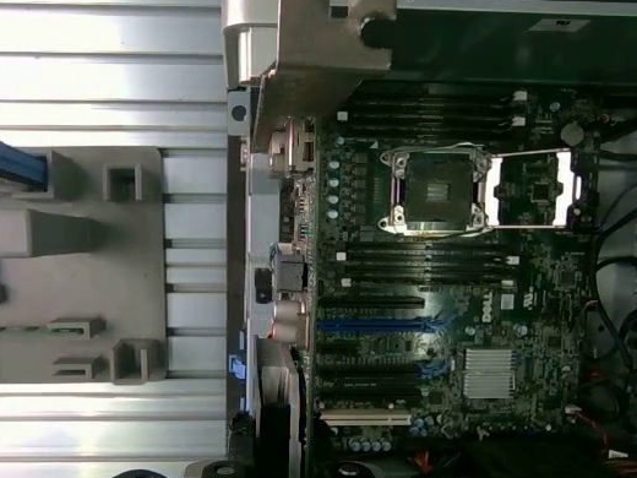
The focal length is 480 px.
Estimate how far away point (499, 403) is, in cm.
43.4
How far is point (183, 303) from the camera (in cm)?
43.7
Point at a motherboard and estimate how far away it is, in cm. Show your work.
Location: (446, 204)
Opposite edges: (437, 436), (450, 88)
Size in pixels = sqrt((450 - 437)^2 + (436 - 88)^2) = 348 px
Actual size ≈ 30.3 cm
Depth = focal length * actual size / size in pixels = 480 * 30.3 / 348 = 41.8 cm
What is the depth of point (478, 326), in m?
0.43
